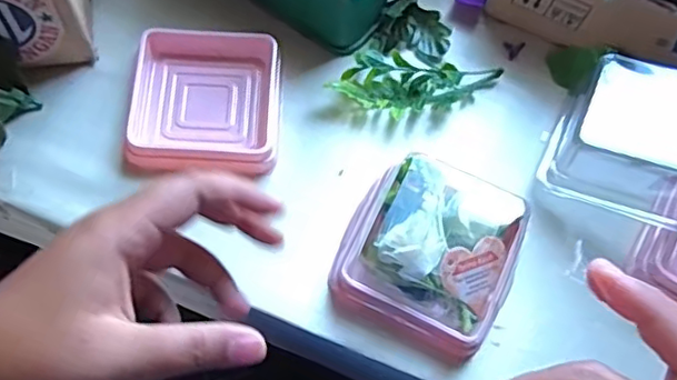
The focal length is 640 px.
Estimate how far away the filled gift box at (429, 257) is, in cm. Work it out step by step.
Edges: (472, 175), (395, 329)
True size ≈ 9.7 cm
Size in the image = sqrt((472 - 395)^2 + (329 - 175)^2) = 172 px
Distance from the camera = focal length * true size / size in the image = 640 * 9.7 / 172 = 36.1 cm
